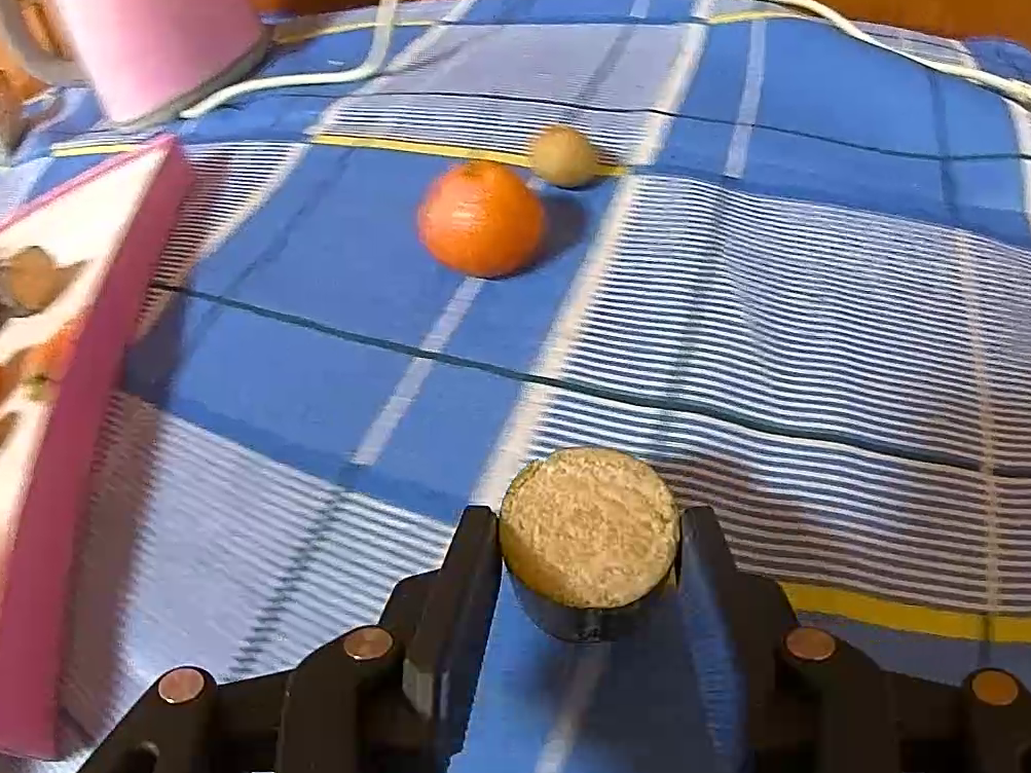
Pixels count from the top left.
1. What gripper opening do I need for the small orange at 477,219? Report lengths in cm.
4.1 cm.
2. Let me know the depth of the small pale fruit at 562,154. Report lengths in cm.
23.3 cm.
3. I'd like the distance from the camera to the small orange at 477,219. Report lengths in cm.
19.6 cm.
